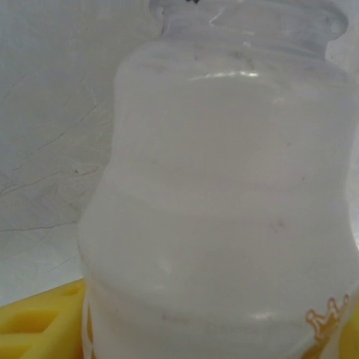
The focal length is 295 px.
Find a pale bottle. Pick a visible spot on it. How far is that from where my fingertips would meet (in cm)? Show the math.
Where the fingertips would meet: pixel (204, 291), depth ≈ 9.3 cm
Pale bottle: pixel (221, 187), depth ≈ 12.9 cm
Ahead = object depth − fingertip depth = 12.9 − 9.3 = 3.6 cm
Right of the fingertips ≈ 0.8 cm
Down from the fingertips ≈ -3.2 cm
Straight-line distance = √(ahead² + right² + down²) = √(3.6² + 0.8² + (-3.2)²) = 4.9 cm
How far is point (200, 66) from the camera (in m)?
0.130
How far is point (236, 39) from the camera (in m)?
0.130
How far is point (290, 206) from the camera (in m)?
0.130
